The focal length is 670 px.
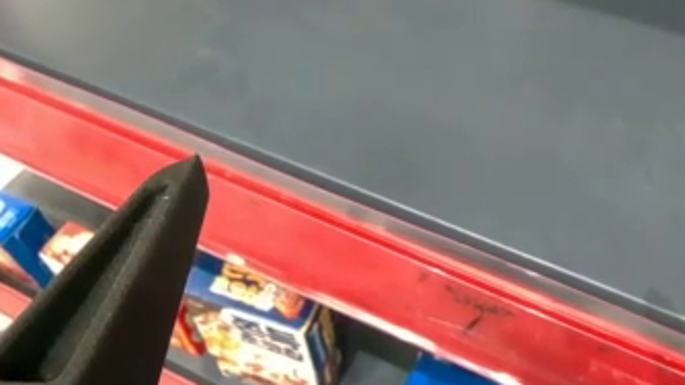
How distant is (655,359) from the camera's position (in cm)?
23.3

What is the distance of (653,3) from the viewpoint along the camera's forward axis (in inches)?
12.62

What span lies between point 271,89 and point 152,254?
0.21 meters

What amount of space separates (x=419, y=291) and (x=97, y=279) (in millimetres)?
187

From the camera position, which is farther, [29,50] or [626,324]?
[29,50]

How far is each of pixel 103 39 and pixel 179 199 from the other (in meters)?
0.24

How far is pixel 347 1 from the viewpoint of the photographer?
0.34 metres

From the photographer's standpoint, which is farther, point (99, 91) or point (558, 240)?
point (99, 91)

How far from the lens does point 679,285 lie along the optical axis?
0.23 m

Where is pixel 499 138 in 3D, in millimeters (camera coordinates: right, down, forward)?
(67, -23, 276)

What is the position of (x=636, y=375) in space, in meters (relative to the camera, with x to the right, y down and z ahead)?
(0.112, 0.070, 0.241)

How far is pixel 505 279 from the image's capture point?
0.25 metres

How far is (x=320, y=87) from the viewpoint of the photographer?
300 mm

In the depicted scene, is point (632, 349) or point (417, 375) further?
point (417, 375)

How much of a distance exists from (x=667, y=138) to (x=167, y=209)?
0.760 ft

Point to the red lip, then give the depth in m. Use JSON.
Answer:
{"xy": [382, 252], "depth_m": 0.270}

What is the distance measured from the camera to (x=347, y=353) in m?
0.61

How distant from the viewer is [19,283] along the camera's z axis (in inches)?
27.88
